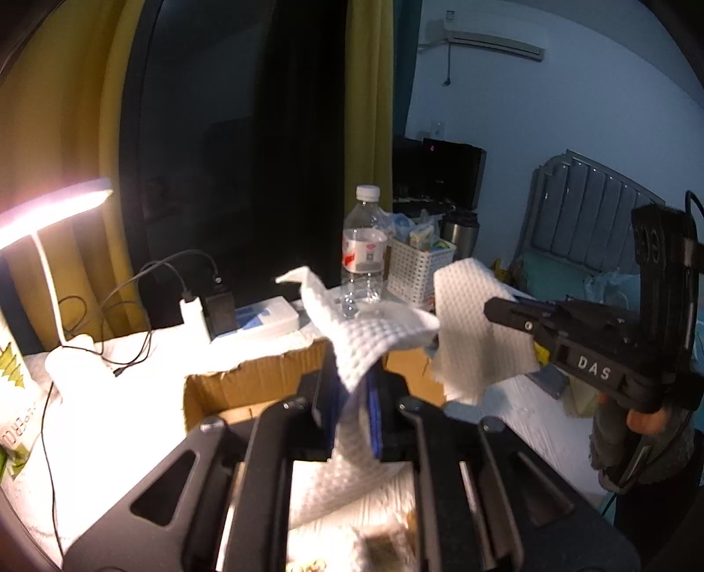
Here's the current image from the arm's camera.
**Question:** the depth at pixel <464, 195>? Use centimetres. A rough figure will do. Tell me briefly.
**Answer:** 163 centimeters from the camera.

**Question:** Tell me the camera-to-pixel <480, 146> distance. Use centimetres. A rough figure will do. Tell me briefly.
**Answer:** Around 168 centimeters.

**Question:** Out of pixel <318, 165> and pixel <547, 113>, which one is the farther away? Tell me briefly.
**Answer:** I'd go with pixel <547, 113>.

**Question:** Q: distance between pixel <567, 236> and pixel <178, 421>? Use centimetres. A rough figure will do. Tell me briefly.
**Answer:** They're about 234 centimeters apart.

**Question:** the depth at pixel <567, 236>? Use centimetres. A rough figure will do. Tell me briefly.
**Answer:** It's roughly 154 centimeters from the lens.

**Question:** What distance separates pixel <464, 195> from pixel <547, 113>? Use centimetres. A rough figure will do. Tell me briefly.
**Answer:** Roughly 103 centimeters in a straight line.

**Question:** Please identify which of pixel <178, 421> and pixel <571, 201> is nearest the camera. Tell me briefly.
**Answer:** The closer one is pixel <178, 421>.

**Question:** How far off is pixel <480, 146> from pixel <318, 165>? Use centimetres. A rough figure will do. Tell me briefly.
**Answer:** Close to 148 centimeters.

